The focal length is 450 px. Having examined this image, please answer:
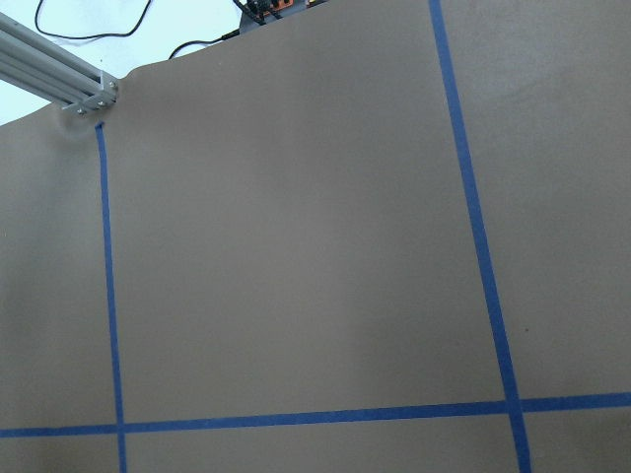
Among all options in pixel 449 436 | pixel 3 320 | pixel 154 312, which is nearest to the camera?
pixel 449 436

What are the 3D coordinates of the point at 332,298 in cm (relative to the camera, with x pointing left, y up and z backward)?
(-1.6, -5.9, -42.1)

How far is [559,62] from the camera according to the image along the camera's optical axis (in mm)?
377

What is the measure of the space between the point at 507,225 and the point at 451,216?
0.149 feet

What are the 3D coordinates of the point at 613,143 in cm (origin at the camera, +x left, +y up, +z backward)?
(-23.4, 7.2, -35.5)

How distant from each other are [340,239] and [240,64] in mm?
226

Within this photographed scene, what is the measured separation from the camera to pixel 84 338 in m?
0.521

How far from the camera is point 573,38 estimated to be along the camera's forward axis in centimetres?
37.5

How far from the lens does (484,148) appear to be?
0.390 metres

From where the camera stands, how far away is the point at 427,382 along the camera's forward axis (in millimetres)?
382

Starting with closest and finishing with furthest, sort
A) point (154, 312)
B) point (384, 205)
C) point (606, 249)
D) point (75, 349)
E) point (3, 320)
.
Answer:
point (606, 249)
point (384, 205)
point (154, 312)
point (75, 349)
point (3, 320)

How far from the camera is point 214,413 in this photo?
45.0cm

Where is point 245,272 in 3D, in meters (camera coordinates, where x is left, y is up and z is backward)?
(0.070, -0.038, -0.457)

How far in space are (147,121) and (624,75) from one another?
1.548ft

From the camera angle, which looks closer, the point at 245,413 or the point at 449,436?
the point at 449,436

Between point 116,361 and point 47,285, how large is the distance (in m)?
0.142

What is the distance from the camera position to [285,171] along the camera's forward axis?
45.6 centimetres

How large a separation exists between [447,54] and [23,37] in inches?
16.03

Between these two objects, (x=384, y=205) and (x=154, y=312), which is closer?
(x=384, y=205)

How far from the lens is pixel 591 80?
36.7cm

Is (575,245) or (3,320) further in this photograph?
(3,320)

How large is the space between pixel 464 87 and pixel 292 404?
32.7 cm

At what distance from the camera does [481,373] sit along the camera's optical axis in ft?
1.207
